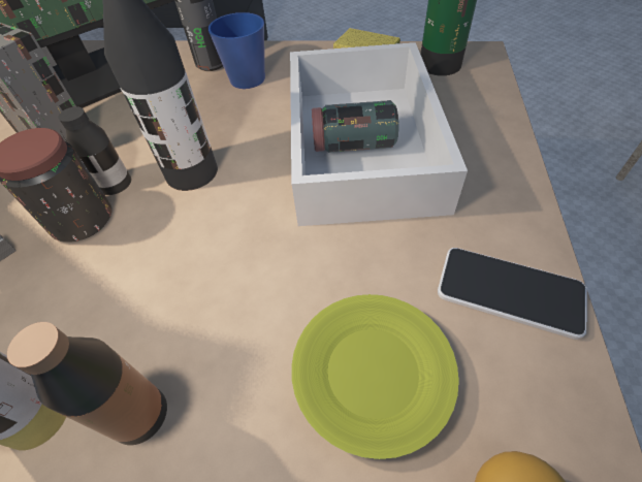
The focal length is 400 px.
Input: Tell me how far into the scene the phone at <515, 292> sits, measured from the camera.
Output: around 43.3 cm
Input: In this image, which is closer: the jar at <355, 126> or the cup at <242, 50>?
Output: the jar
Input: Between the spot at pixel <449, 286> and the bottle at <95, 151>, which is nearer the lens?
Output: the spot at pixel <449, 286>
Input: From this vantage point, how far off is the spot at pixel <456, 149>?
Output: around 47.9 cm
